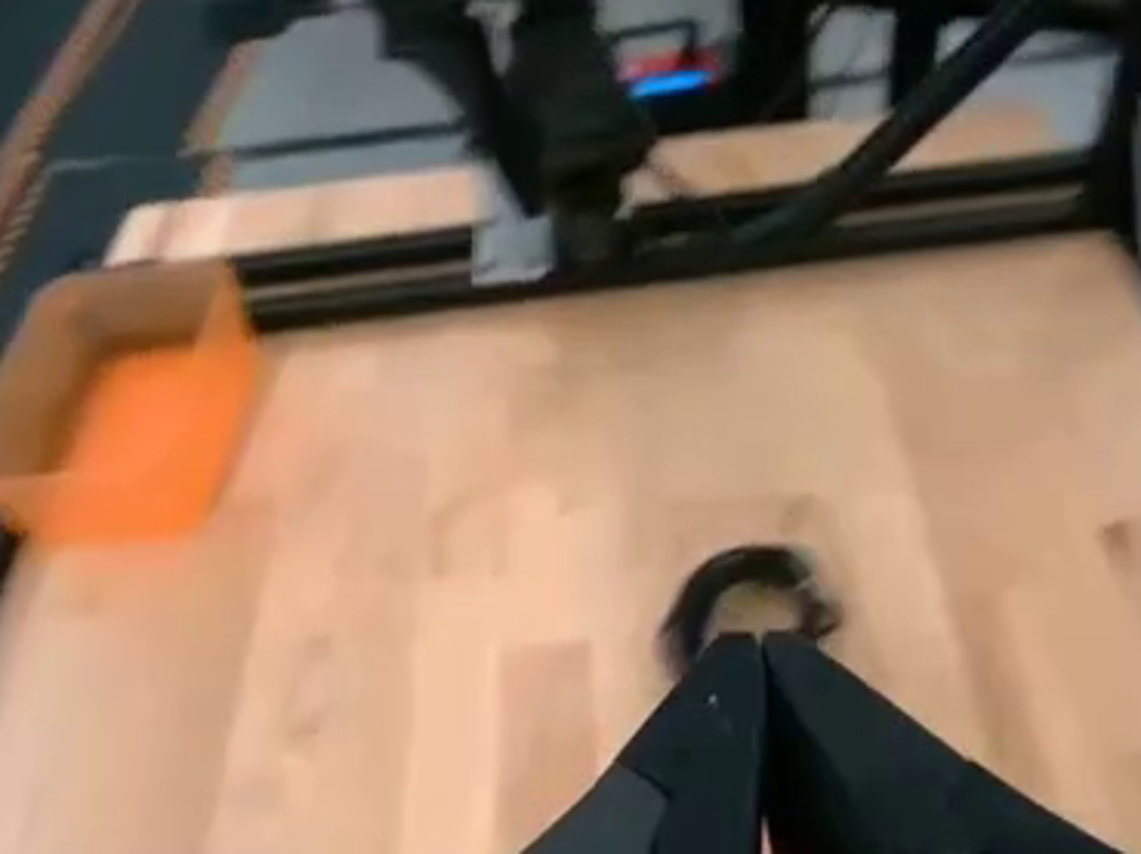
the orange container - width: 155 millimetres
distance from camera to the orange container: 649 millimetres
